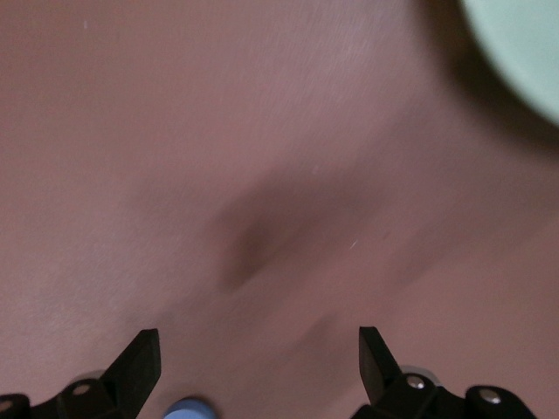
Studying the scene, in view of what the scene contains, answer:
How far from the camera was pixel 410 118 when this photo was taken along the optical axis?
0.558ft

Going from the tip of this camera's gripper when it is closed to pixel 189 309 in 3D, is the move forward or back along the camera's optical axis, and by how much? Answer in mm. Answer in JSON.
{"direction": "forward", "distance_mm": 28}

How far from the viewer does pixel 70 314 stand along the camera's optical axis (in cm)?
19.4

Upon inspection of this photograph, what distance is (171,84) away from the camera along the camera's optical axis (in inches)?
6.67

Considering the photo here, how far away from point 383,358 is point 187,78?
15.4 centimetres

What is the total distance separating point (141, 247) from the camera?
0.609ft

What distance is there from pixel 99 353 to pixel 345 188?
173 mm

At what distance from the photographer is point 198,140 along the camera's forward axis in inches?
6.86

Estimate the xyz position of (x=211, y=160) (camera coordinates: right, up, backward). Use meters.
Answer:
(-0.036, 0.026, -0.176)

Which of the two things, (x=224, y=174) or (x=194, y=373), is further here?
(x=194, y=373)

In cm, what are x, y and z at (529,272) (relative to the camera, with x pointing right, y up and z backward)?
(13.8, -3.4, -18.5)

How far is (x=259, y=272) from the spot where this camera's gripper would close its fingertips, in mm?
35

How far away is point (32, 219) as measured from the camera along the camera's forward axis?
0.183 metres

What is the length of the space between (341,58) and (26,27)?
156 millimetres

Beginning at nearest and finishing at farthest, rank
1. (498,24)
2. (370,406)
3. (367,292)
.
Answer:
(370,406) → (498,24) → (367,292)

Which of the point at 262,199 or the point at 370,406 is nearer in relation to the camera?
the point at 370,406

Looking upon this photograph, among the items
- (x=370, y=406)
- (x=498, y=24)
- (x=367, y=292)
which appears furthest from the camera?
(x=367, y=292)

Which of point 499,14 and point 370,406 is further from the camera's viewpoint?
point 499,14

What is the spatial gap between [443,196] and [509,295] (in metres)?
0.071

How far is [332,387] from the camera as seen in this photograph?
201 millimetres

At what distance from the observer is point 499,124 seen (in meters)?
0.168

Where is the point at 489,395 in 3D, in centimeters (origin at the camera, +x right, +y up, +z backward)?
(5.8, -5.2, -9.4)

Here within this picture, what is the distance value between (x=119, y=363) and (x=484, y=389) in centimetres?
11.8

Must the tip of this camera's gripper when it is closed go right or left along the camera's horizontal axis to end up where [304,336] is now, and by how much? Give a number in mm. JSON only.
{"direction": "right", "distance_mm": 24}

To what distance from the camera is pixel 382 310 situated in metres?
0.191

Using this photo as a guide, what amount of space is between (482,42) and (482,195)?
0.076m

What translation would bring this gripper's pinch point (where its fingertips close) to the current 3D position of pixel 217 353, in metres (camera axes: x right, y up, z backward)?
(-0.026, -0.024, -0.033)
